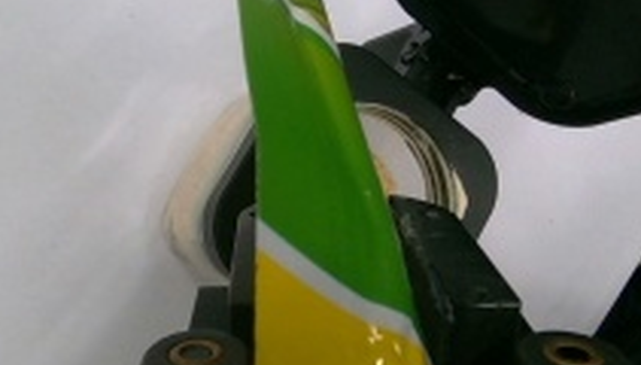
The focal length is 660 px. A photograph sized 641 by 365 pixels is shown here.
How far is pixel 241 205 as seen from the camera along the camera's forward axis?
174mm

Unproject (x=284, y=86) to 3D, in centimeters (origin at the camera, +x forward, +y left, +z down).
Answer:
(9.0, 0.5, -1.3)

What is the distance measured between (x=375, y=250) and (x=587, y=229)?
27.4 centimetres

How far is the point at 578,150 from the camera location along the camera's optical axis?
32.2 cm

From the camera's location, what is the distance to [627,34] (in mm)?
158

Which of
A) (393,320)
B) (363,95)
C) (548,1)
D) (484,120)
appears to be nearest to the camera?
(393,320)

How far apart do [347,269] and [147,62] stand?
0.187m

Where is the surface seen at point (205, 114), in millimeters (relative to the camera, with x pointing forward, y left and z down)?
(251, 44, -26)

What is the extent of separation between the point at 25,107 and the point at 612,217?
26.8 cm

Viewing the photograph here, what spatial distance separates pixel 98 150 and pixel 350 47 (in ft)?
0.343

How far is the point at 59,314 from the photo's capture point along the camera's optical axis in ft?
0.746

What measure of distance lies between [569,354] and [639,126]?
289 millimetres

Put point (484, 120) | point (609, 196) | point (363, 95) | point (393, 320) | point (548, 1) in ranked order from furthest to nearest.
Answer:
point (609, 196) > point (484, 120) > point (363, 95) > point (548, 1) > point (393, 320)

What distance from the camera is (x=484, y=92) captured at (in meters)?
0.301

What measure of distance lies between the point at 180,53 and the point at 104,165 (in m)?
0.051

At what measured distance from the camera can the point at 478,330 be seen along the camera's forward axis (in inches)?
3.26

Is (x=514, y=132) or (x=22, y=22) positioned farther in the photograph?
(x=514, y=132)

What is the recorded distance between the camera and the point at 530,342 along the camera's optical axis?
0.263ft

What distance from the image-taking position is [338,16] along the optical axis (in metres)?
0.275

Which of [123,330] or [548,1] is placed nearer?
[548,1]

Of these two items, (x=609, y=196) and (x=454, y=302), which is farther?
(x=609, y=196)

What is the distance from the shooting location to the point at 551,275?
1.036 feet

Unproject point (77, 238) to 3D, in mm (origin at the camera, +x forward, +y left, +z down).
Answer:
(231, 87, 20)
